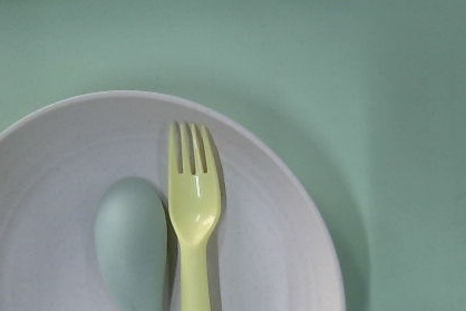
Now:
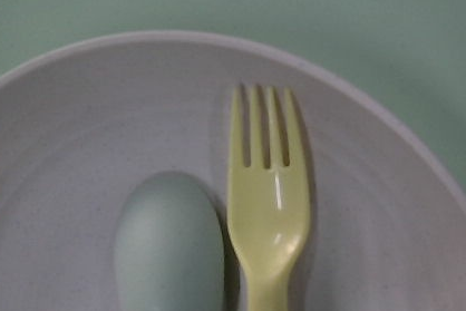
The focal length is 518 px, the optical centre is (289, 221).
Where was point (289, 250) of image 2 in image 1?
[207, 226]
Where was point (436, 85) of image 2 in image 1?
[301, 122]
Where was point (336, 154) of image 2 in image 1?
[236, 165]
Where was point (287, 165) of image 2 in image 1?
[205, 172]
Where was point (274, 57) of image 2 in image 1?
[193, 106]
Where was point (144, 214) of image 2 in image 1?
[114, 204]
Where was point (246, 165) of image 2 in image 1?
[180, 172]
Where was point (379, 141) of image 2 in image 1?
[258, 156]
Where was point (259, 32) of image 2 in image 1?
[189, 88]
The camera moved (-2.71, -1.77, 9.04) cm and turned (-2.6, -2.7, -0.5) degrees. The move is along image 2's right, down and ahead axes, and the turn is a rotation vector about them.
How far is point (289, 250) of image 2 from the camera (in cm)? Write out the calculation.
Match in image 1: (207, 226)
Lens distortion: small
With the camera's turn undone = (207, 226) rotated by (2.6, 2.7, 0.5) degrees = (232, 202)
Parallax in x = 232 - 289 = -57 px
Pixels from centre = 232 - 289 = -57 px
Depth = (focal length * move right - pixels from centre * move ahead) / parallax = (518 * (-2.71) - (-57) * 9.04) / (-57) = (-1403.78 - (-515.28)) / (-57) = -888.5 / (-57) = 15.6 cm
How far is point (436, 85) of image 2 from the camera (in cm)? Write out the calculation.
Match in image 1: (301, 122)
Lens distortion: small
With the camera's turn undone = (301, 122) rotated by (2.6, 2.7, 0.5) degrees = (327, 97)
Parallax in x = 327 - 436 = -109 px
Pixels from centre = 327 - 289 = 38 px
Depth = (focal length * move right - pixels from centre * move ahead) / parallax = (518 * (-2.71) - 38 * 9.04) / (-109) = (-1403.78 - 343.52) / (-109) = -1747.3 / (-109) = 16.0 cm
